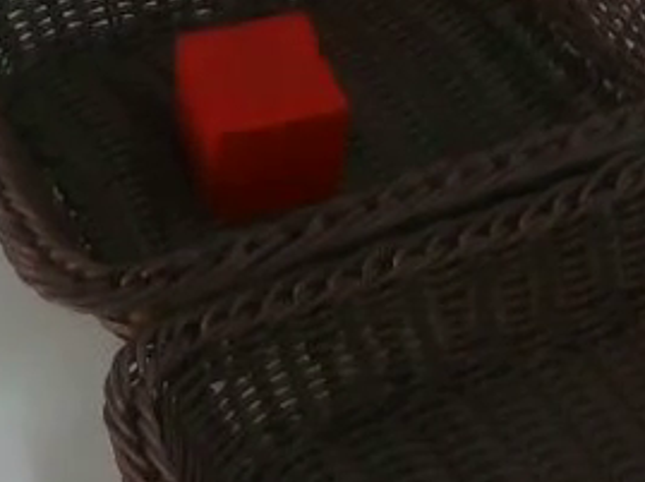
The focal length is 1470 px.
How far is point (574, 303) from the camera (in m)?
0.507
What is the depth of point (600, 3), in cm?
58.9
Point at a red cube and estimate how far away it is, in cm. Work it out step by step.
Position in the image: (257, 92)
Endpoints: (182, 136), (342, 95)
Apparent span = sqrt((342 - 182)^2 + (136 - 95)^2) = 165 px
Actual span: about 5.9 cm
Distance = focal length * actual span / apparent span = 1470 * 5.9 / 165 = 52.6 cm
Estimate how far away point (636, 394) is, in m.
0.498
